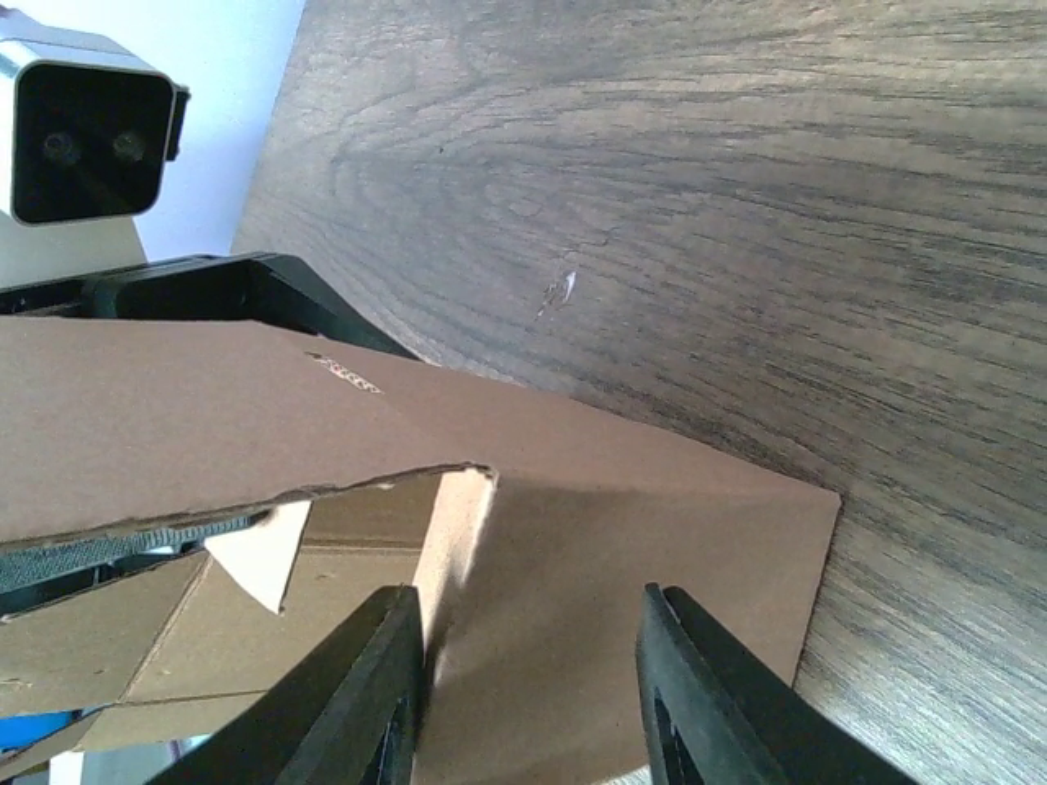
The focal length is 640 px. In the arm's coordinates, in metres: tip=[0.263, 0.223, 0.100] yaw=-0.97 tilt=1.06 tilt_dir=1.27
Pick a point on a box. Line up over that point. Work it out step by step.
Box: pixel (529, 507)
Going straight down, the gripper lands at: (530, 622)
Error right in the picture ≈ 0.009 m
Error up in the picture ≈ 0.015 m
Picture right, in the arm's axes = (cos(yaw), sin(yaw)) = (cos(-0.97), sin(-0.97)) = (0.565, -0.825)
Picture up, in the arm's axes = (-sin(yaw), cos(yaw)) = (0.825, 0.565)
Move = error right × picture right + error up × picture up = 0.009 × (0.565, -0.825) + 0.015 × (0.825, 0.565) = (0.017, 0.001) m
Goal = tip + move = (0.263, 0.223) + (0.017, 0.001) = (0.280, 0.224) m
Distance to move = √(0.017² + 0.001²) = 0.017 m
Lined up before moving (within 0.02 m)? 0.017 < 0.02, so yes
